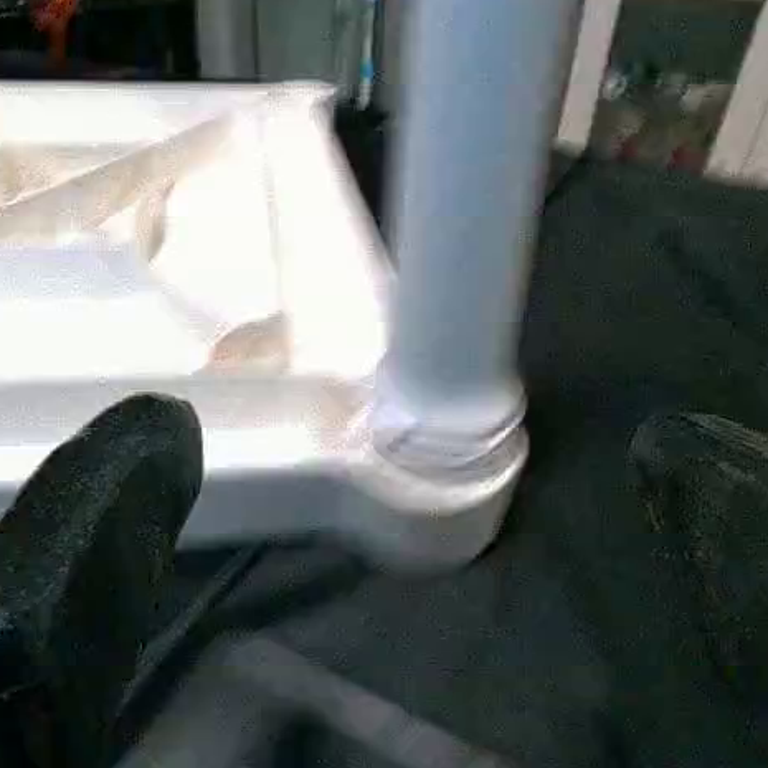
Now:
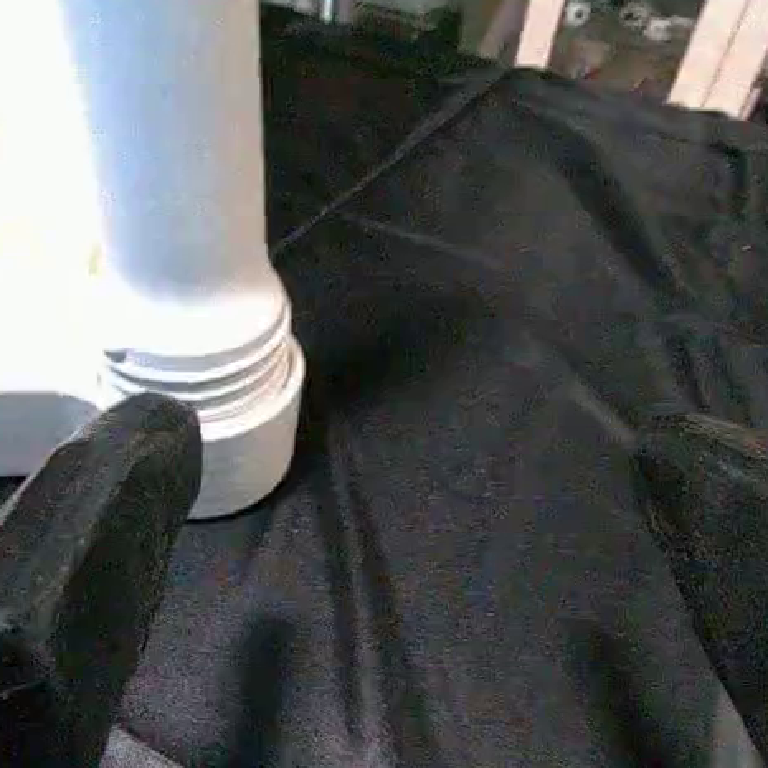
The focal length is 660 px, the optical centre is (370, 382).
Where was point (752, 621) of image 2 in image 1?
on the gripper
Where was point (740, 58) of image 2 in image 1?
out of view
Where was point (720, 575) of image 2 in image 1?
on the gripper
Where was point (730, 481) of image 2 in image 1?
on the gripper
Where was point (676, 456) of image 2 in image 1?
on the gripper
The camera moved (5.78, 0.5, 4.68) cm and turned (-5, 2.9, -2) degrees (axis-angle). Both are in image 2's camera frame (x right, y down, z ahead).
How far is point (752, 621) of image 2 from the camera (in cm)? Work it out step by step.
Same point in image 1: it moves with the camera, so can't triangulate
Estimated depth ≈ 7.2 cm
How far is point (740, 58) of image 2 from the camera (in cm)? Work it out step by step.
Same point in image 1: out of view, so can't triangulate
Estimated depth ≈ 110.7 cm
